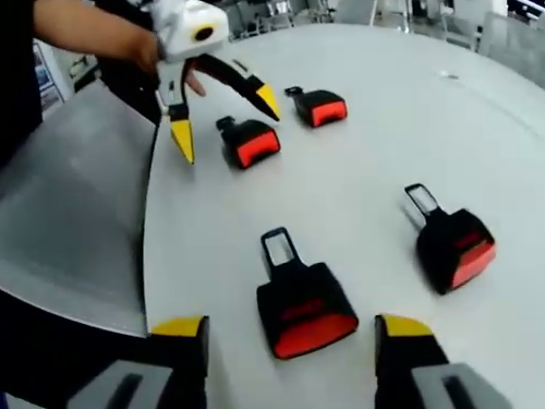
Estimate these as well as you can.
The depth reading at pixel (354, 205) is 17.9 cm.
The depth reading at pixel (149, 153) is 36.5 cm.
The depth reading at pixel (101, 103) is 30.3 cm.
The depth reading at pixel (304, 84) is 38.1 cm.
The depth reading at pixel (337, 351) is 11.1 cm.
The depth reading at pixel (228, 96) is 42.9 cm.
